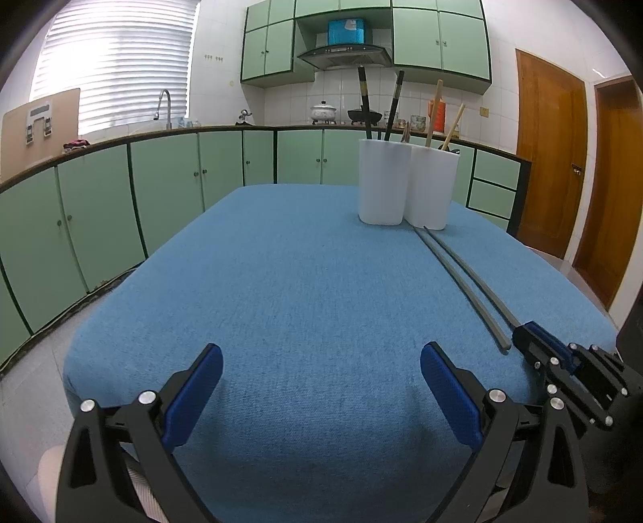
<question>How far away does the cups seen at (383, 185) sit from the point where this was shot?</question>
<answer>31.5 centimeters</answer>
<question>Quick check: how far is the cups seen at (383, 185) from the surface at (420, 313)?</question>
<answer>20.6 centimeters</answer>
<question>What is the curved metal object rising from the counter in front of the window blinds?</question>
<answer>It is a kitchen faucet.</answer>
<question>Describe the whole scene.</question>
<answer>A table covered with a blue cloth stands in a kitchen with green cabinets and white tiled walls. Two white containers holding sticks and utensils stand at the far end of the table, with a pair of long grey sticks lying beside them. Black gripper jaws with blue pads reach in from the bottom of the view.</answer>
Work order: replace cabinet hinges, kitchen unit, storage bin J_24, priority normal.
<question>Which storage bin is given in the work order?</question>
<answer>J_24</answer>
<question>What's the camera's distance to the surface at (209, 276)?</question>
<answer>20.9 centimeters</answer>
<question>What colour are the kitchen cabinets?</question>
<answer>Light green</answer>
